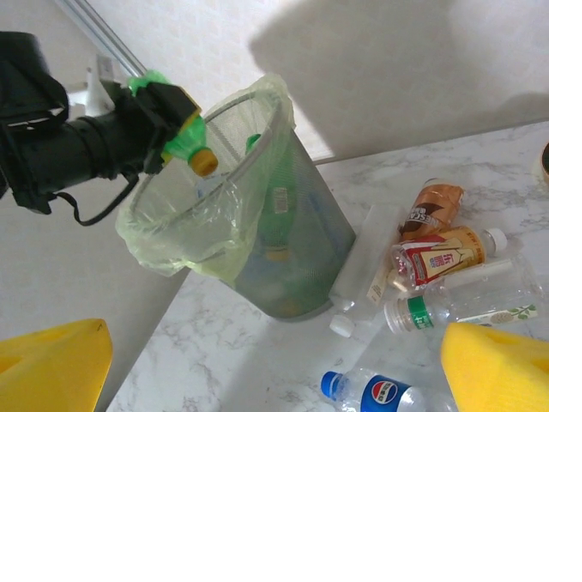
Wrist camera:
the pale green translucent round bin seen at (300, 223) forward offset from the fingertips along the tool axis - 32.1 centimeters
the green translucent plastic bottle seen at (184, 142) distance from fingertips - 31.6 centimeters
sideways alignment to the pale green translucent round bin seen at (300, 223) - right: 3.0 centimeters
